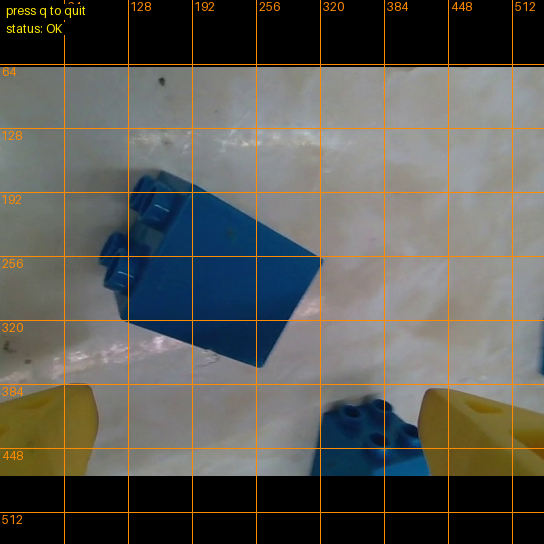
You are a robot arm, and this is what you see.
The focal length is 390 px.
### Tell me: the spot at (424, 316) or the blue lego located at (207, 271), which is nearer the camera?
It's the blue lego located at (207, 271).

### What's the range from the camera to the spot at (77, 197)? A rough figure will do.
About 96 mm from the camera.

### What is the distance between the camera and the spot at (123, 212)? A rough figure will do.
The spot at (123, 212) sits about 102 mm away.

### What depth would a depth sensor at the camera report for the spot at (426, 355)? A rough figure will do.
180 mm from the camera.

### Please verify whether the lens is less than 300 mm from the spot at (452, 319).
yep

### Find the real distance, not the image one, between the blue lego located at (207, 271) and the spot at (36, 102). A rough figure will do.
They're about 56 mm apart.

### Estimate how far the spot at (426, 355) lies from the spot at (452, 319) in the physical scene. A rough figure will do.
Close to 20 mm.

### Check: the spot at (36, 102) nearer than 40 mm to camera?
nope

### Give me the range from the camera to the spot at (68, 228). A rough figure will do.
About 97 mm from the camera.

